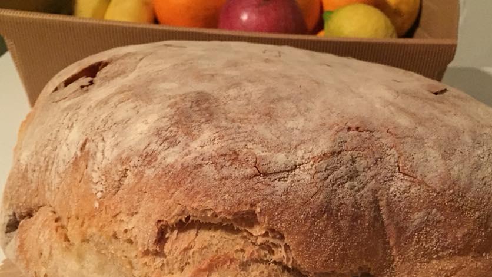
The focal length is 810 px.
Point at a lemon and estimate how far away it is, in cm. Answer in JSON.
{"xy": [358, 22], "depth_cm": 83.8}
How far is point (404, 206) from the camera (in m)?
0.617
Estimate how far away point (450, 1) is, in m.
0.871
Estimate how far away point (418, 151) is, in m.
0.628
